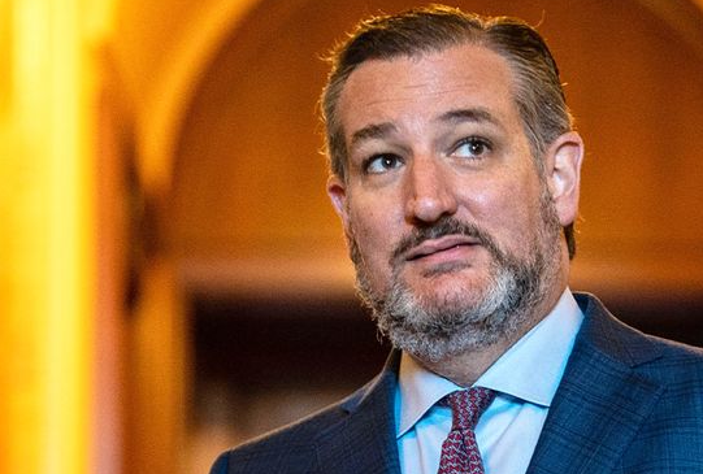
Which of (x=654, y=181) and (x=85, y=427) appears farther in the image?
(x=654, y=181)

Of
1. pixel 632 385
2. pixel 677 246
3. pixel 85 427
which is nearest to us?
pixel 632 385

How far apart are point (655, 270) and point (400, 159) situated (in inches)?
299

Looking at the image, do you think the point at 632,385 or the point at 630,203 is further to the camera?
the point at 630,203

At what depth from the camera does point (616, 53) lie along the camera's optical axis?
34.5 feet

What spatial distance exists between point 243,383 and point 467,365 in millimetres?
9079

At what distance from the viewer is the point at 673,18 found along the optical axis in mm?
10510

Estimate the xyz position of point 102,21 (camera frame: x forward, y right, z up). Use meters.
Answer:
(8.61, -0.92, 0.80)

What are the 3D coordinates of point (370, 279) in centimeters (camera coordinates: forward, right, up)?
(284, 2, -5)

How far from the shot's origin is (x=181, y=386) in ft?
34.2

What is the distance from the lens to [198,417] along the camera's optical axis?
462 inches

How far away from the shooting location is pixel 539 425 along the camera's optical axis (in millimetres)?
2764

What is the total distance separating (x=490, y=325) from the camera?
2764mm

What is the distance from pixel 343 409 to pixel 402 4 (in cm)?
788

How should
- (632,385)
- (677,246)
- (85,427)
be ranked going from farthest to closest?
1. (677,246)
2. (85,427)
3. (632,385)

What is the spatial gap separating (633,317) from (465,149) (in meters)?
8.55

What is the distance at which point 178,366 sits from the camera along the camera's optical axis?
409 inches

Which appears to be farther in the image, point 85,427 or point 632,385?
point 85,427

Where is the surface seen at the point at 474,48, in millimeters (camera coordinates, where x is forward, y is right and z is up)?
(2859, 153, 234)

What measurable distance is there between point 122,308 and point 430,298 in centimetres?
692

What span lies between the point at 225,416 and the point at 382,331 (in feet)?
29.0

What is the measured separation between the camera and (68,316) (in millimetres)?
8319

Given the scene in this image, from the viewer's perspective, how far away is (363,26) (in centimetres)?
292
